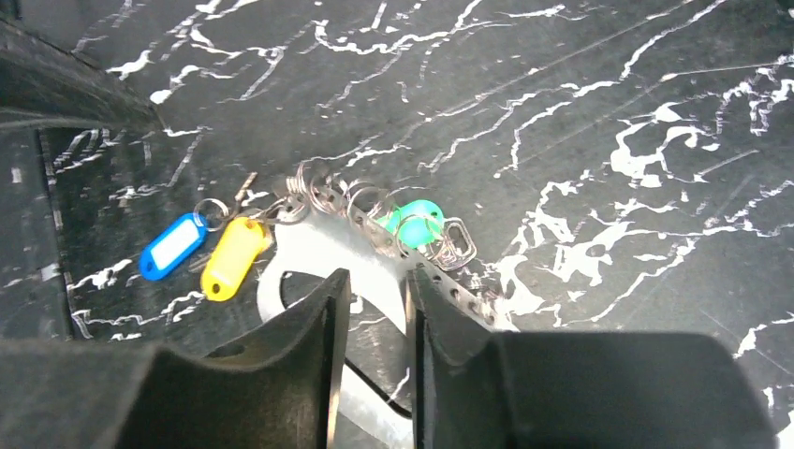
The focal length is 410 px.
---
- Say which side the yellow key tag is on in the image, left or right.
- Left
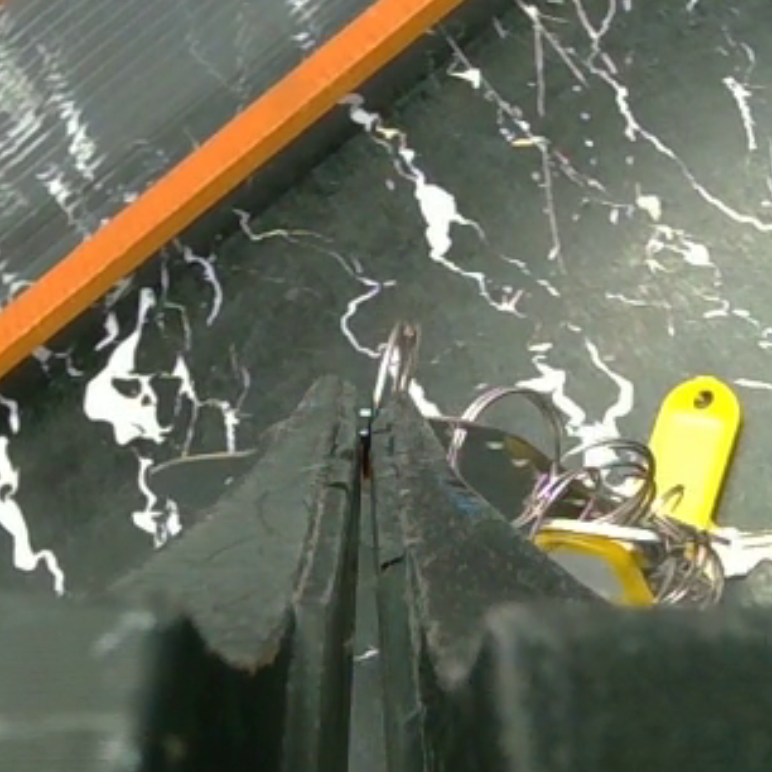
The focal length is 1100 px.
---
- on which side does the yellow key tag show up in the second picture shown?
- Right
